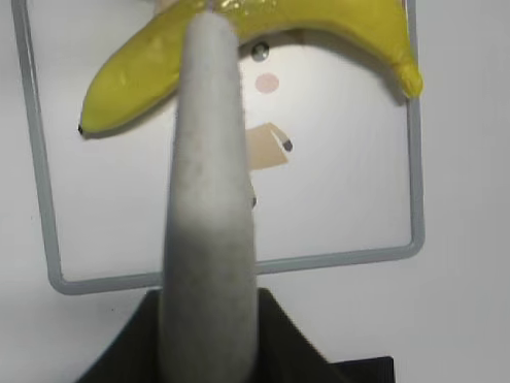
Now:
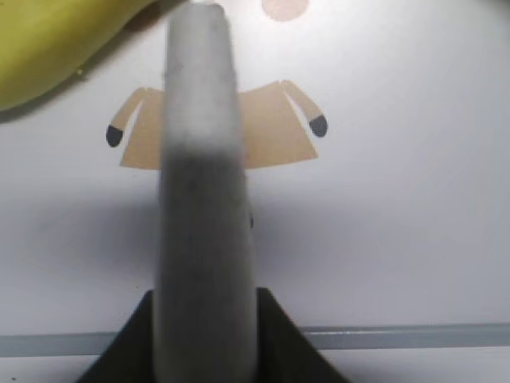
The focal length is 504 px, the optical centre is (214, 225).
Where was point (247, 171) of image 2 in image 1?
[252, 171]
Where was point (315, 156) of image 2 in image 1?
[287, 162]
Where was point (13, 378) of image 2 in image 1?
[112, 309]
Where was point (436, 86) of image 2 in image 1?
[343, 123]
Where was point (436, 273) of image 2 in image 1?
[353, 220]
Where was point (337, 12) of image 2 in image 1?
[293, 89]
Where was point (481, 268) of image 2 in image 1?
[375, 216]
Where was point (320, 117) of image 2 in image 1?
[288, 141]
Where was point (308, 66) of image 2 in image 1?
[280, 116]
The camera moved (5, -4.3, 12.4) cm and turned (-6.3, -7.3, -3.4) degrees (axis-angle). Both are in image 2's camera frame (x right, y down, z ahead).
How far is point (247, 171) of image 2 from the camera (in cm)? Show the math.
Match in image 1: (252, 171)
Lens distortion: small
Corrected for the turn = (252, 171) rotated by (6.3, 7.3, 3.4) degrees = (324, 117)
Disparity in x = 324 - 247 = 77 px
Pixels from centre = 324 - 214 = 110 px
Depth = (focal length * move right - pixels from centre * move ahead) / disparity = (504 * 5 - 110 * 12.4) / 77 = (2520 - 1364) / 77 = 1156 / 77 = 15.0 cm
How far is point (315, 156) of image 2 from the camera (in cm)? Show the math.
Match in image 1: (287, 162)
Lens distortion: small
Corrected for the turn = (287, 162) rotated by (6.3, 7.3, 3.4) degrees = (362, 109)
Disparity in x = 362 - 315 = 47 px
Pixels from centre = 362 - 214 = 148 px
Depth = (focal length * move right - pixels from centre * move ahead) / disparity = (504 * 5 - 148 * 12.4) / 47 = (2520 - 1835.2) / 47 = 684.8 / 47 = 14.6 cm
